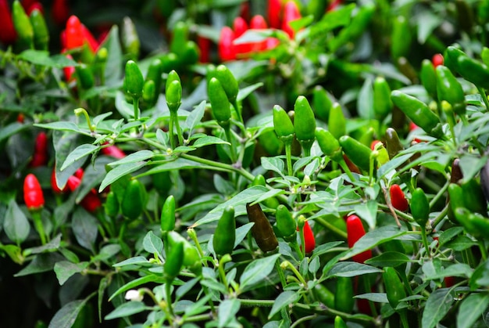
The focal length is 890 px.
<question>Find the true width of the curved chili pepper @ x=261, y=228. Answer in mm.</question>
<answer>11 mm.</answer>
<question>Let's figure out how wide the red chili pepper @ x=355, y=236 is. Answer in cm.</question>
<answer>0.9 cm.</answer>
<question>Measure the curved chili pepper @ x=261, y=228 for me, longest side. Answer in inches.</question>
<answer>1.0 in.</answer>
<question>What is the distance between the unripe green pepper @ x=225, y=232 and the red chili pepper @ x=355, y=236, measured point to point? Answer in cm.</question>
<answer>8.9 cm.</answer>
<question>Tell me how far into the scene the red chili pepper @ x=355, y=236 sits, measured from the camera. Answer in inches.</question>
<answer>19.0 in.</answer>
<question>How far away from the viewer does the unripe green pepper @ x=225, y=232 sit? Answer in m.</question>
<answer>0.426 m.</answer>
